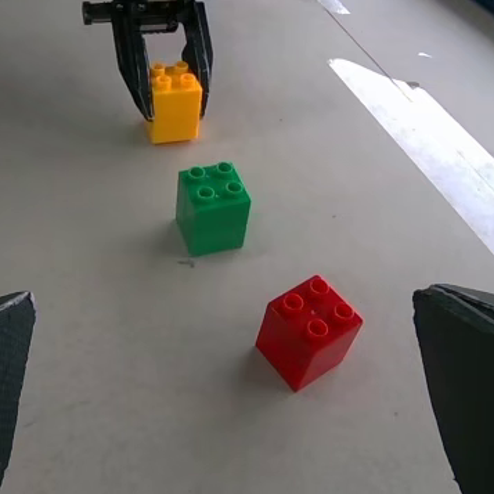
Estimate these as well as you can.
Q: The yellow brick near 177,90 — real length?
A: About 4.8 cm
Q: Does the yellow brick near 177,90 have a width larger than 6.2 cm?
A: Nope
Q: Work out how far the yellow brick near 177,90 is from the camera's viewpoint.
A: About 32.8 cm
